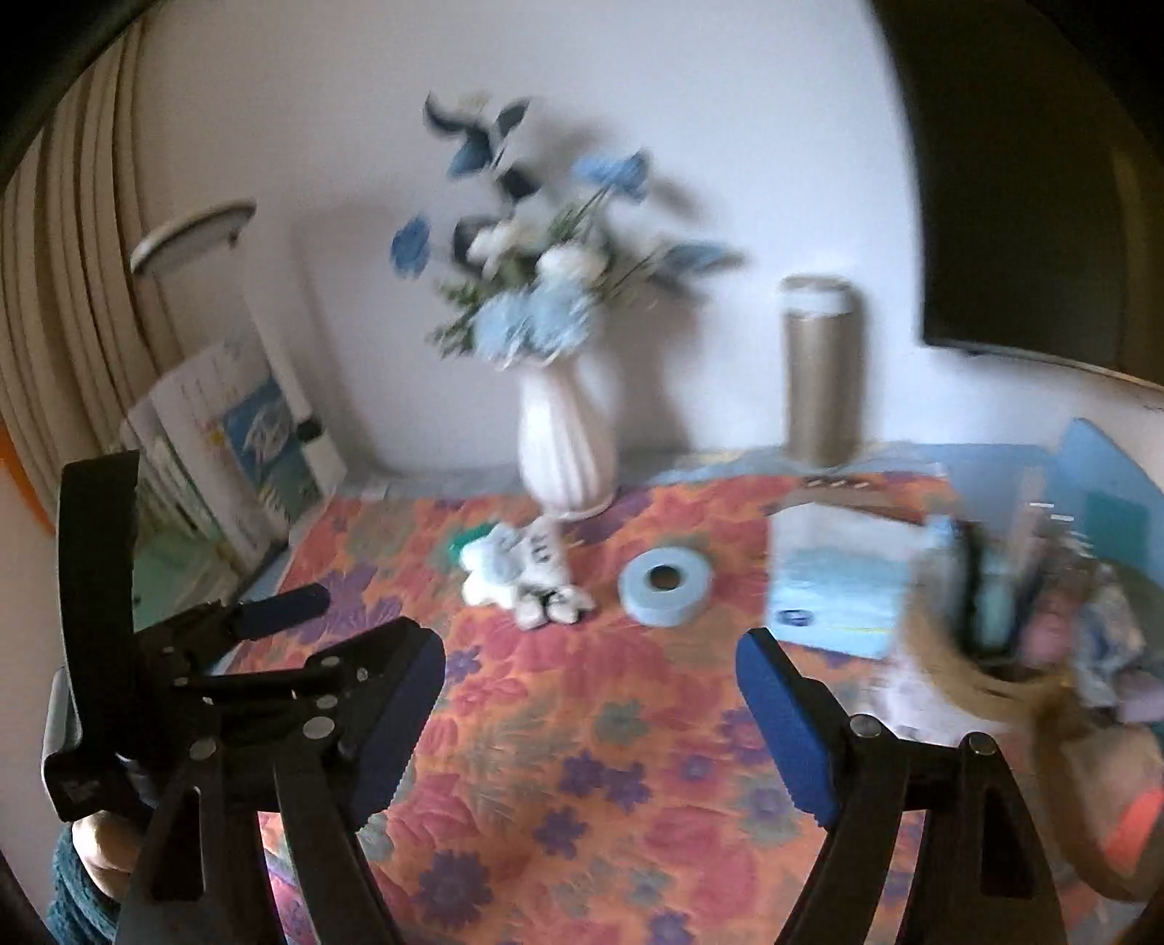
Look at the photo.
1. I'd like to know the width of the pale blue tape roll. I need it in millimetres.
approx. 68 mm
